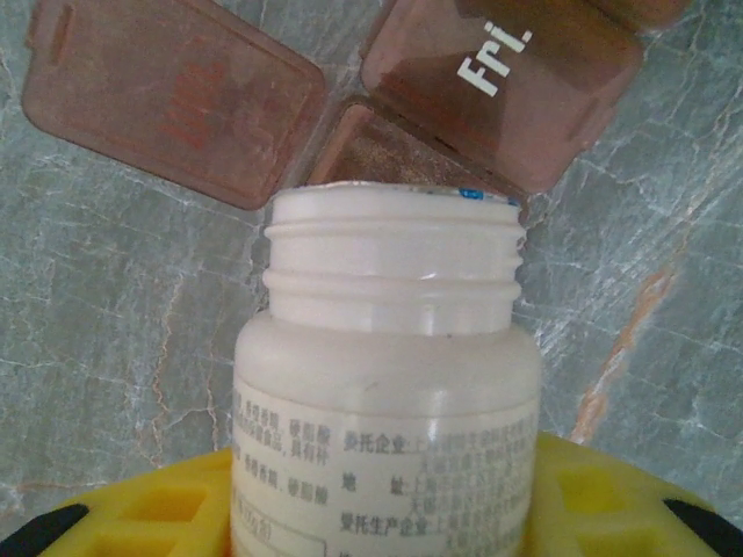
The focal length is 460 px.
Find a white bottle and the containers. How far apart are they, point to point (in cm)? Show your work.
White bottle: at (389, 395), depth ~ 5.3 cm
Containers: at (488, 70), depth ~ 7.2 cm
Offset across the image ~ 5.0 cm
Depth offset = 7.2 - 5.3 = 1.9 cm
Total distance = sqrt(offset across the image**2 + depth offset**2) = sqrt(5.0**2 + 1.9**2) = 5.3 cm
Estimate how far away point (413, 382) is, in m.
0.054
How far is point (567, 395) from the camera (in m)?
0.114
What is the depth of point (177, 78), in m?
0.068
